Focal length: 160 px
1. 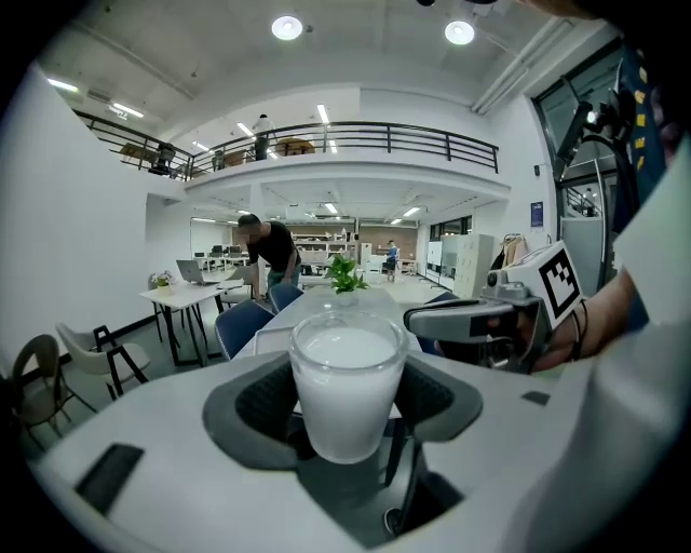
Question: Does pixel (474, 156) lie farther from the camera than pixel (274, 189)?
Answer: No.

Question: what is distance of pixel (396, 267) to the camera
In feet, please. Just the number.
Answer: 19.4

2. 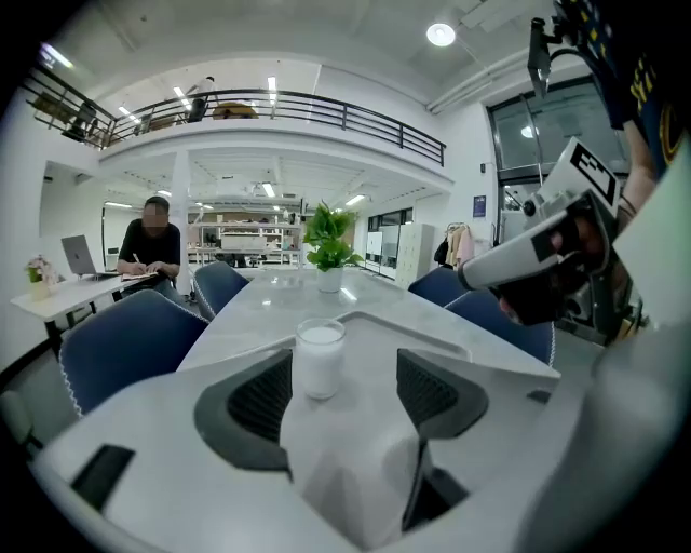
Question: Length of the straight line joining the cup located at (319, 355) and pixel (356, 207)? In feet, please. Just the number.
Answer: 19.5

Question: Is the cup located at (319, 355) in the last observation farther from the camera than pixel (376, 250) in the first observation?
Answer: No.

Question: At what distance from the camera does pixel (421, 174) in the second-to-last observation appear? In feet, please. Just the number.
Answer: 8.5

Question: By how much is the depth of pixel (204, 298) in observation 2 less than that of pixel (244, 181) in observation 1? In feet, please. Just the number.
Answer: 7.9

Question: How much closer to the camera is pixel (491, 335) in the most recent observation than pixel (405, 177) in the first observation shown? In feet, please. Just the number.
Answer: 7.6

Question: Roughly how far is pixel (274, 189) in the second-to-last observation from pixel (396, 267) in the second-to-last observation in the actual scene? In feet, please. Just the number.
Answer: 15.6

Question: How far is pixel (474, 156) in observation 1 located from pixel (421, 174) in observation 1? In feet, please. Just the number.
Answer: 5.1

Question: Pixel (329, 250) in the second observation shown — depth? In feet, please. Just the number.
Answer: 1.9

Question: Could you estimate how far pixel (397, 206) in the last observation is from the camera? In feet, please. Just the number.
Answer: 16.2

